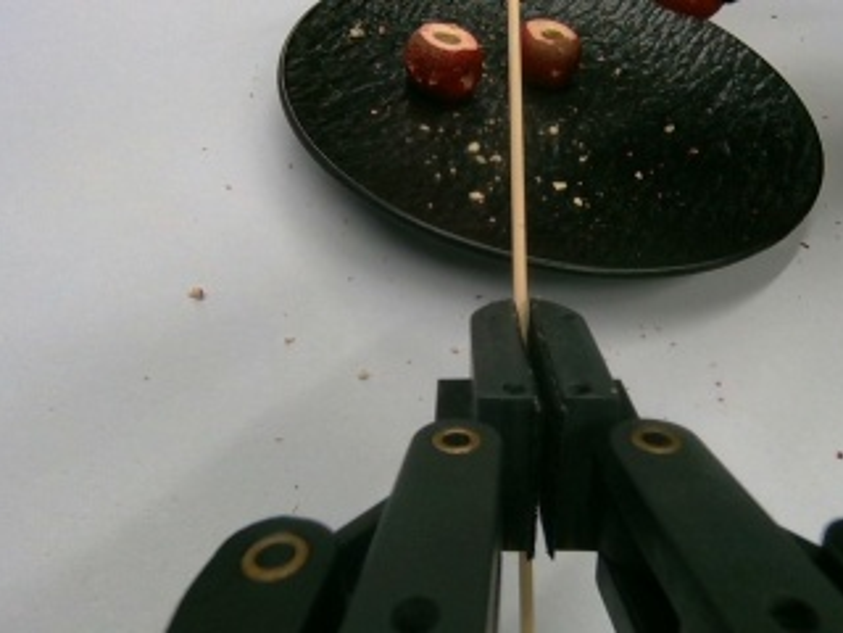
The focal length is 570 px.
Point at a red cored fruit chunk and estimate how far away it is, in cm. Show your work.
Pixel: (441, 48)
Endpoints: (408, 42), (481, 79)
Span in pixels = sqrt((481 - 408)^2 + (79 - 42)^2) = 82 px
Physical span ≈ 3.1 cm
Depth = focal length * physical span / span in pixels = 570 * 3.1 / 82 = 21.5 cm
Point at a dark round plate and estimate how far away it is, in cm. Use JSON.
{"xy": [675, 162], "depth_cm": 21.8}
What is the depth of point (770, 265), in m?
0.205
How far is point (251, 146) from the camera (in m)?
0.211
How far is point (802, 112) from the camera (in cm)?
23.1
